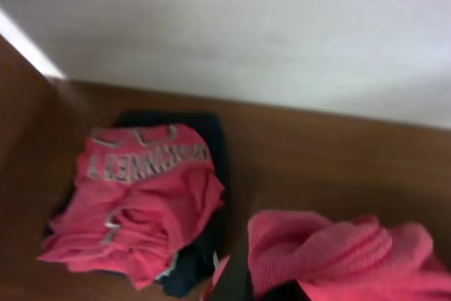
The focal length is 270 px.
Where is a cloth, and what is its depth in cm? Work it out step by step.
Location: (144, 205)
Edge pixels: (111, 270), (174, 124)
Apparent size = sqrt((174 - 111)^2 + (270 - 124)^2) = 159 px
Actual size ≈ 23.6 cm
Distance = focal length * actual size / apparent size = 270 * 23.6 / 159 = 40.1 cm
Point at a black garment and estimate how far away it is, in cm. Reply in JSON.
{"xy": [194, 270], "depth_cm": 38.3}
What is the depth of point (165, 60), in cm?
53.2
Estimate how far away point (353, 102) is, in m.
0.534
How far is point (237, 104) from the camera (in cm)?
59.4
